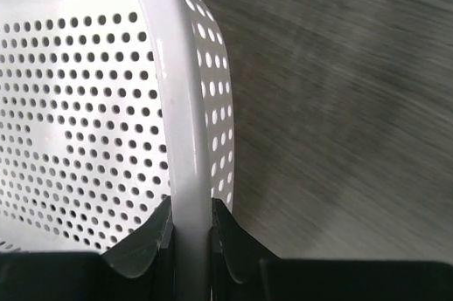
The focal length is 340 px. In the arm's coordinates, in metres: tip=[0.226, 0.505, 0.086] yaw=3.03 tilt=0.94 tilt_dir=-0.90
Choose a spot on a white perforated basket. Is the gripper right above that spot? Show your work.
White perforated basket: pixel (173, 87)
Where the gripper would land: (277, 174)
Error right in the picture ≈ 0.023 m, after correcting for the viewing angle (in raw pixels, the point is left of the landing spot)
Error up in the picture ≈ 0.052 m
Picture right, in the arm's axes = (cos(yaw), sin(yaw)) = (cos(3.03), sin(3.03)) = (-0.994, 0.111)
Picture up, in the arm's axes = (-sin(yaw), cos(yaw)) = (-0.111, -0.994)
Move = error right · picture right + error up · picture up = 0.023 · (-0.994, 0.111) + 0.052 · (-0.111, -0.994) = (-0.029, -0.049) m
New position = tip + move = (0.226, 0.505) + (-0.029, -0.049) = (0.197, 0.456) m
Length of the move = √((-0.029)² + (-0.049)²) = 0.057 m
Lined up (within 0.02 m)? 0.057 ≥ 0.02, so no
